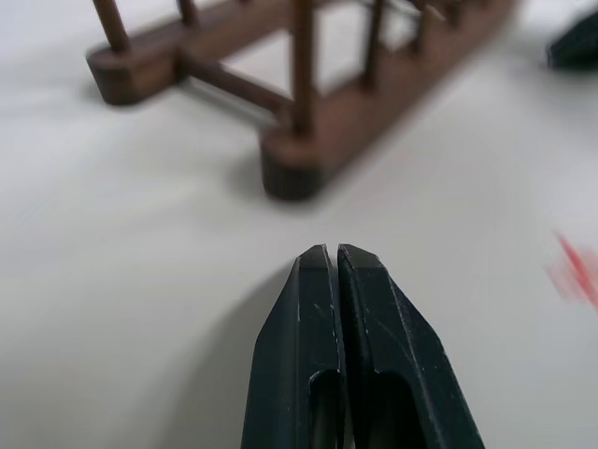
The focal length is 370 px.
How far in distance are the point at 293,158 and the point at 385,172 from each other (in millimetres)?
42

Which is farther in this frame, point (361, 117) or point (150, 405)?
point (361, 117)

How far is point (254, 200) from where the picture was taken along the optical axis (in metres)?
0.12

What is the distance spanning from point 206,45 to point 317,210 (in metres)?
0.11

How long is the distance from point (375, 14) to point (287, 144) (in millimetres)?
48

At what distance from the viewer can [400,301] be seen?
7.0cm

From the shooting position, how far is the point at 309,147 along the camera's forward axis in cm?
11.4

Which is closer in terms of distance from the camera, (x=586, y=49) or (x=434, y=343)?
(x=434, y=343)

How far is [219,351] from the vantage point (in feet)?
0.30

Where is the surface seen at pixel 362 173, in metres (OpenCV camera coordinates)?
(0.023, -0.019, 0.137)

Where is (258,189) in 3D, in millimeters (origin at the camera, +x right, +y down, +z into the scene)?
(-14, -13, 128)

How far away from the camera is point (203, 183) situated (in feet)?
0.42

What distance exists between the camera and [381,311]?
6.7 centimetres

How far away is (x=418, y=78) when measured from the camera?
0.510ft

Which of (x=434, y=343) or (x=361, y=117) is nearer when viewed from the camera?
(x=434, y=343)

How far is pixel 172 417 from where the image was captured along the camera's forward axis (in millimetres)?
81

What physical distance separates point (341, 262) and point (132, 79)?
0.425 ft

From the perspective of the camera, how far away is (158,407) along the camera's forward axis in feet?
0.27

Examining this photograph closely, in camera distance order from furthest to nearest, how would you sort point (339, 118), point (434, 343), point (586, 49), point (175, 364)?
point (586, 49), point (339, 118), point (175, 364), point (434, 343)

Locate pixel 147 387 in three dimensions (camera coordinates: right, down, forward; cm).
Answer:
(-3.6, 3.8, 8.6)

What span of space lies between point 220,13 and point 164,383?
18.2 centimetres

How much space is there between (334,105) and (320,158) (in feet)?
0.09

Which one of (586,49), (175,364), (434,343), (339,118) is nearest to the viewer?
(434,343)
